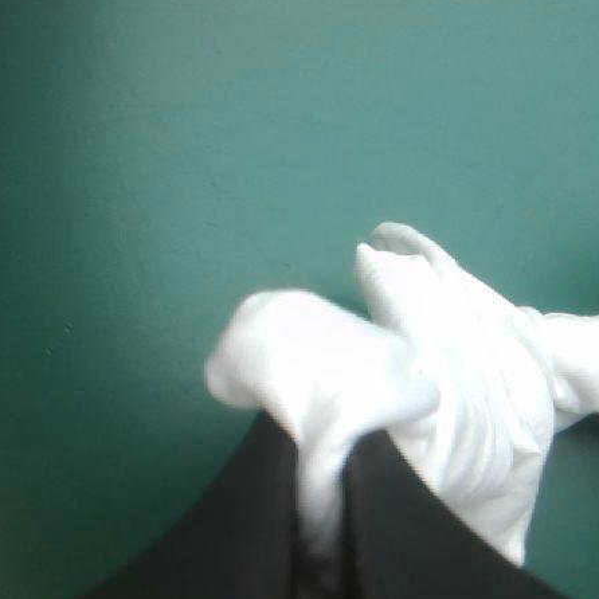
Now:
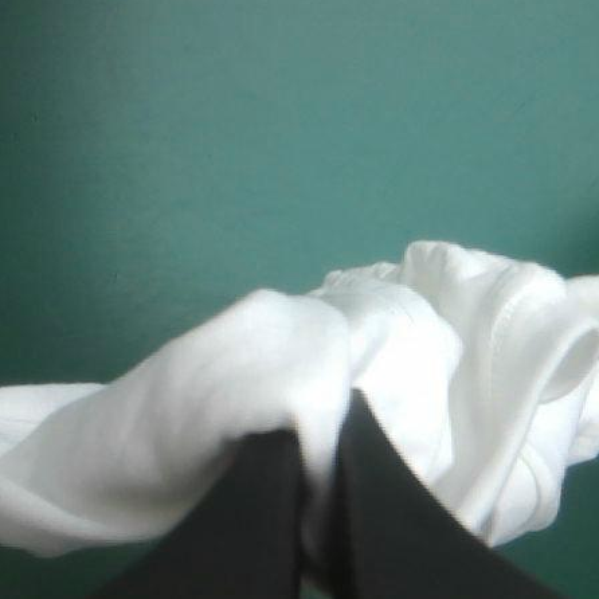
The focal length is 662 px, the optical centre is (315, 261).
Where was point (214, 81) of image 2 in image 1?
[241, 256]
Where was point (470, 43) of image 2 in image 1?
[495, 167]
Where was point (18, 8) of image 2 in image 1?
[43, 220]
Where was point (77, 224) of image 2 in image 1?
[122, 433]
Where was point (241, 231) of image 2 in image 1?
hidden
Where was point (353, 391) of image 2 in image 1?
moved
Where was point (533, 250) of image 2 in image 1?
hidden
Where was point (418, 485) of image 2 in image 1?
on the gripper
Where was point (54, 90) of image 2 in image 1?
[86, 297]
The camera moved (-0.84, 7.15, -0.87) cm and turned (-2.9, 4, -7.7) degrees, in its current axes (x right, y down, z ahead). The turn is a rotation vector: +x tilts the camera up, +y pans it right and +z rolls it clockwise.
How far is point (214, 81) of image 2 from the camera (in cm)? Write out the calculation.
In image 1: (241, 256)
Lens distortion: small
Without the rotation = (241, 256) rotated by (2.9, -4, 7.7) degrees = (197, 209)
Disparity in y = 209 - 81 = 128 px
Pixels from centre = 209 - 261 = -52 px
Depth = (focal length * move down - pixels from centre * move ahead) / disparity = (662 * 7.15 - (-52) * (-0.87)) / 128 = (4733.3 - 45.24) / 128 = 4688.06 / 128 = 36.6 cm
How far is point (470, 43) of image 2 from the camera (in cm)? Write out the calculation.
In image 1: (495, 167)
Lens distortion: small
Without the rotation = (495, 167) rotated by (2.9, -4, 7.7) degrees = (461, 156)
Disparity in y = 156 - 43 = 113 px
Pixels from centre = 156 - 261 = -105 px
Depth = (focal length * move down - pixels from centre * move ahead) / disparity = (662 * 7.15 - (-105) * (-0.87)) / 113 = (4733.3 - 91.35) / 113 = 4641.95 / 113 = 41.1 cm
